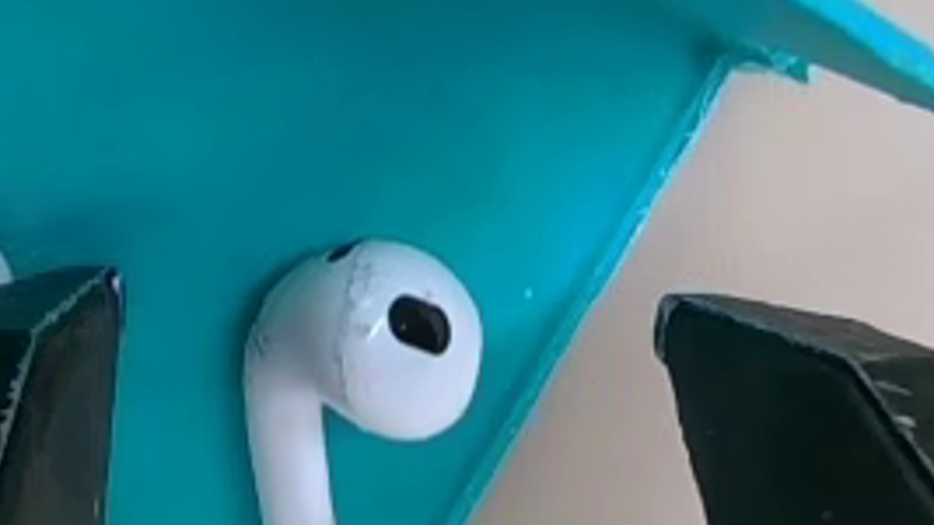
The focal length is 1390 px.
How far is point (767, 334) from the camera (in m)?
0.091
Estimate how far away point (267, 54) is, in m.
0.108
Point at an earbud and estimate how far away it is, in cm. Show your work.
Position in the image: (365, 334)
Edges: (259, 491), (436, 264)
Span in the image = √((436 - 259)² + (491 - 264)²) = 288 px
Real span ≈ 2.4 cm
Depth = focal length · real span / span in the image = 1390 · 2.4 / 288 = 11.6 cm
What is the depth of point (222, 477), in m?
0.119
